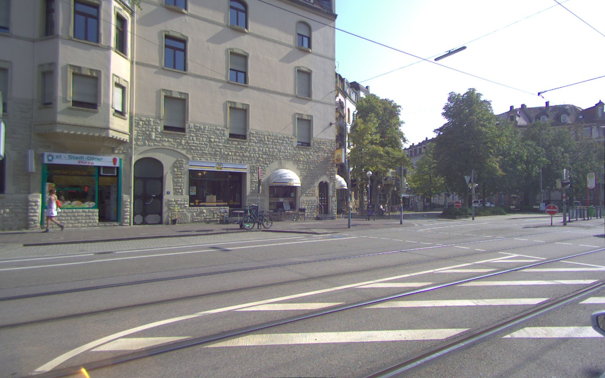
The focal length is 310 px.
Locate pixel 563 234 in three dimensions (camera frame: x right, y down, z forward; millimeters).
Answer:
(10711, 1704, 12851)

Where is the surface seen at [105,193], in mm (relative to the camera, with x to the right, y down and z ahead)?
(-12757, 154, 19817)

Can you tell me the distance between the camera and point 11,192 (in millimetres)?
13986

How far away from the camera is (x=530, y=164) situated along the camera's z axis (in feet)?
119

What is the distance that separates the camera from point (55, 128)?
46.1 feet

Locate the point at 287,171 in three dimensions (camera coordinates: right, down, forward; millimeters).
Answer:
(-1185, -1283, 20792)

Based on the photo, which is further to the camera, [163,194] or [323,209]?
[323,209]

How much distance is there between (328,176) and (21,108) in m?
17.7

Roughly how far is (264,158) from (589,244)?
16541mm

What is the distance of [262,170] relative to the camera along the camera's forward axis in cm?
2071

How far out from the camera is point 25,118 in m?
14.3

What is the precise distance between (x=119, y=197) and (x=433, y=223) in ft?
58.7

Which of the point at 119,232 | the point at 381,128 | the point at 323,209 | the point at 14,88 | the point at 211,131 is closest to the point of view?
the point at 119,232

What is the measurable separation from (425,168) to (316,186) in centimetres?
3591

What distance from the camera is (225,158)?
19.3 meters

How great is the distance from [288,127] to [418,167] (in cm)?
4047

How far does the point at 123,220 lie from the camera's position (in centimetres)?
1622

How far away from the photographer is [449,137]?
114ft

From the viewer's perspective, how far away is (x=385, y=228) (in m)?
16.9

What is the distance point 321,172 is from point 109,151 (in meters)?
13.5

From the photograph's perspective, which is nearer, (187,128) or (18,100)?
(18,100)

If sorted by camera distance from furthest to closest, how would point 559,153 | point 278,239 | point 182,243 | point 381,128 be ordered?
point 559,153 > point 381,128 > point 278,239 > point 182,243
